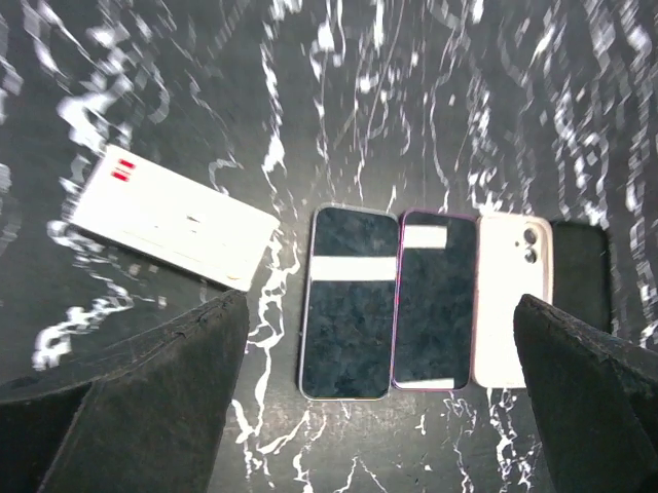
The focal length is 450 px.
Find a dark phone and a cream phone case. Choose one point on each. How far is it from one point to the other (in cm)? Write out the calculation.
Dark phone: pixel (581, 241), depth ≈ 43.6 cm
Cream phone case: pixel (514, 261), depth ≈ 40.3 cm
Gap across the image ≈ 7.8 cm
Depth gap = 43.6 - 40.3 = 3.3 cm
Straight-line distance = sqrt(gap across the image^2 + depth gap^2) = sqrt(7.8^2 + 3.3^2) = 8.5 cm
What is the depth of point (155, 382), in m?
0.09
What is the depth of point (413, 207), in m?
0.37
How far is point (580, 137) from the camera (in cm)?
45.1
